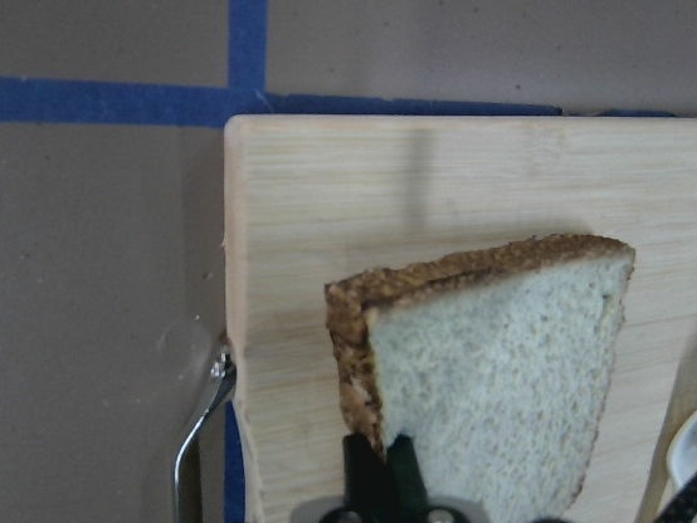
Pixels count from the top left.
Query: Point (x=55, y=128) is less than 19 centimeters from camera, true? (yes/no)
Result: yes
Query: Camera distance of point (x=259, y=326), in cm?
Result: It's 15.9 centimeters away.
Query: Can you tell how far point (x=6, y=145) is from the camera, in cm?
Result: 13.4 centimeters.
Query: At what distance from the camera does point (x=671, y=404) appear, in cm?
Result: 24.5 centimeters from the camera.
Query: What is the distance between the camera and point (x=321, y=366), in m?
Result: About 0.170 meters.
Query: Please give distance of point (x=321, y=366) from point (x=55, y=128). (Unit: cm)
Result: Close to 9.4 centimeters.
